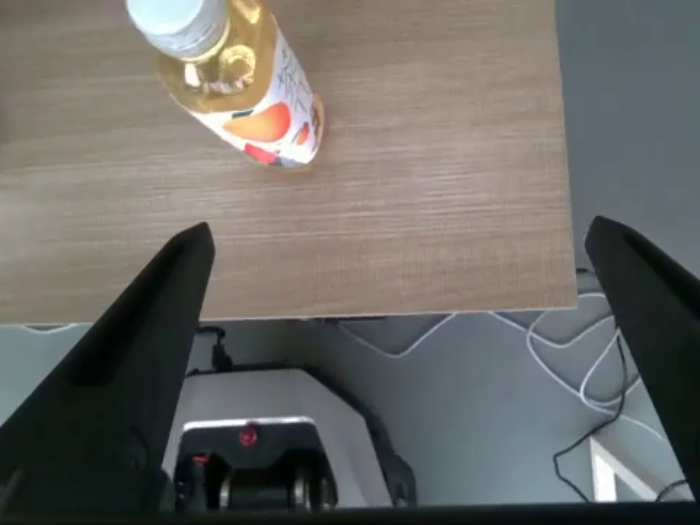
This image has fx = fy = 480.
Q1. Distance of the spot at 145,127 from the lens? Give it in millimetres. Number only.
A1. 407

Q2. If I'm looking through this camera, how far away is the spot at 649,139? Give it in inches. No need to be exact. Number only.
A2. 42

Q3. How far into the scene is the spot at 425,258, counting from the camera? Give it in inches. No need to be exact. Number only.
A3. 14

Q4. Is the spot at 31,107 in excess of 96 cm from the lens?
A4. No.

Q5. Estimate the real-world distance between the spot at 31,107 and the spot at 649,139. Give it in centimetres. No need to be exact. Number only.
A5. 116

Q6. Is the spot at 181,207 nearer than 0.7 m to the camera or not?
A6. Yes.

